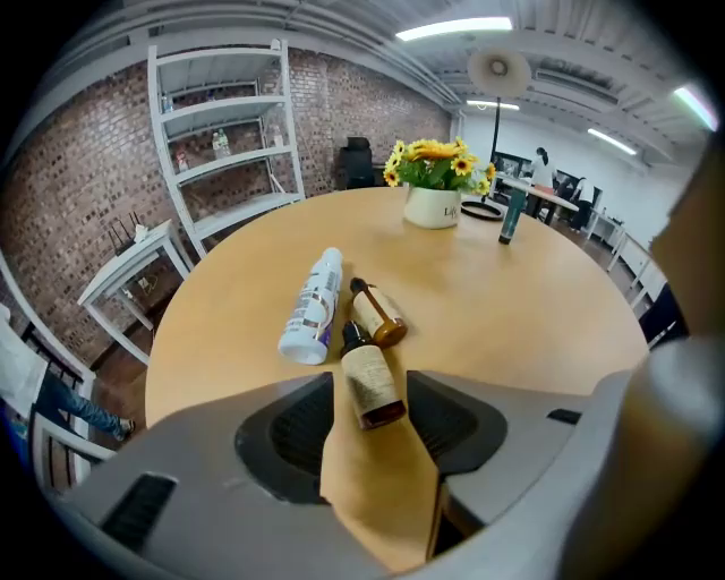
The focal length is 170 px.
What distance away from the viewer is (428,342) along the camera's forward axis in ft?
0.487

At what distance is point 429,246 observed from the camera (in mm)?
280

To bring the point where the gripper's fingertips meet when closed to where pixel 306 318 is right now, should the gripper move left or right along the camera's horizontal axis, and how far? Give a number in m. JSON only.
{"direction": "left", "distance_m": 0.055}

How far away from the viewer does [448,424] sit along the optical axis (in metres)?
0.058

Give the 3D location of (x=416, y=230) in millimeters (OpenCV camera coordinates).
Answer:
(100, -110, 329)

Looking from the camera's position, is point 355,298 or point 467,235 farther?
point 467,235

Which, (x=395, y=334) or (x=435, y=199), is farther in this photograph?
(x=435, y=199)

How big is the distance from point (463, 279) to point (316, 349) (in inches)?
7.88

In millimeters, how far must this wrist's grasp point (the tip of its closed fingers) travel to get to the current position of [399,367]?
34

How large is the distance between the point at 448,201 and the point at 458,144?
0.116 m

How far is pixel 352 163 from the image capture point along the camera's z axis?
1.937 meters

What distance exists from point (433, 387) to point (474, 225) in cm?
40.9

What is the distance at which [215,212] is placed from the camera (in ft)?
4.318

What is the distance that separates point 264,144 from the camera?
132.2 cm

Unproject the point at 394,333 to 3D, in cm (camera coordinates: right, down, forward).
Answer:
(2.3, 3.9, 13.4)

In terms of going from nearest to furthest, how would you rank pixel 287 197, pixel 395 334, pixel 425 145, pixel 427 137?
pixel 395 334, pixel 425 145, pixel 287 197, pixel 427 137

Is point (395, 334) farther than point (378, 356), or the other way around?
point (395, 334)

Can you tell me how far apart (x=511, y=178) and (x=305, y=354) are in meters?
4.706

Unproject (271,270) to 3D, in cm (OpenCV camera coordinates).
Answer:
(-14.9, -2.3, 24.6)

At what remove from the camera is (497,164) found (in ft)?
11.771

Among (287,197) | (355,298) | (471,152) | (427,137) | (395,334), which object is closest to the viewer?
(395,334)

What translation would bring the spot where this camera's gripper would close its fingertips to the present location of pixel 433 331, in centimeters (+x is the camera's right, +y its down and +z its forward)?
(5.7, -0.8, 4.7)

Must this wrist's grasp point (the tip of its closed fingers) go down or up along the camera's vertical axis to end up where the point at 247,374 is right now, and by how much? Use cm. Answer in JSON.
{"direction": "down", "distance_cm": 2.8}

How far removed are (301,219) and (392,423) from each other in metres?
0.453

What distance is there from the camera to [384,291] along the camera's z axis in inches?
7.93

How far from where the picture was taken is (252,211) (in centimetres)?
114.4

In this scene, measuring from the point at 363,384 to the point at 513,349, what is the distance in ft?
0.496
